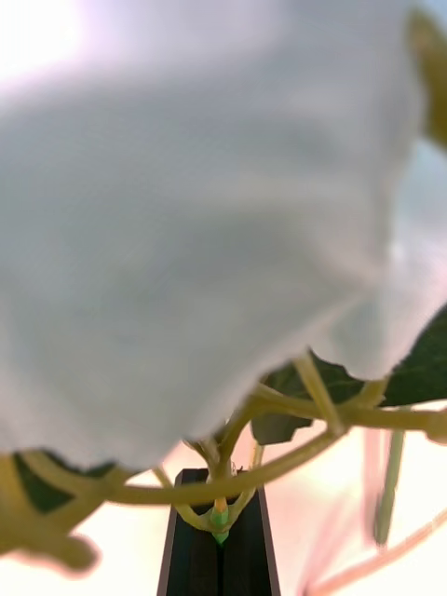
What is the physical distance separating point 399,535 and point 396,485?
0.03 metres

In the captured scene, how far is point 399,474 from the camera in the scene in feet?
0.55

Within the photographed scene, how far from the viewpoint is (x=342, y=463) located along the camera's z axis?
16.4cm

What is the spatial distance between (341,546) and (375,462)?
0.04 meters

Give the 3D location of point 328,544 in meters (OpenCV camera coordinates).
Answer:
(0.050, 0.116, 0.171)

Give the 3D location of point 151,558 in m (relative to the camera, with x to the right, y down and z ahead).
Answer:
(-0.032, 0.117, 0.163)

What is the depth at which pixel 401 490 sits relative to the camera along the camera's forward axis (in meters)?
0.17

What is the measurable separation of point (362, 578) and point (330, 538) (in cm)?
3.0

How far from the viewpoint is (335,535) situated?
17.0cm

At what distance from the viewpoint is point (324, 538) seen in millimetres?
170

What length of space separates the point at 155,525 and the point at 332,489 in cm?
8.1

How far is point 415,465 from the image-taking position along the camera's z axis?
0.550ft

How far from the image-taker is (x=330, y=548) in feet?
0.56

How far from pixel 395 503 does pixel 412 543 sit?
0.084 feet

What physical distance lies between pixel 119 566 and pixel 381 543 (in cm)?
12.3

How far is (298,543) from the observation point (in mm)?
169

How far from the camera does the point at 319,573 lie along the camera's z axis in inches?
6.81

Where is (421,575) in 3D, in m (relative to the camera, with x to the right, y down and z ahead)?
(0.099, 0.137, 0.179)
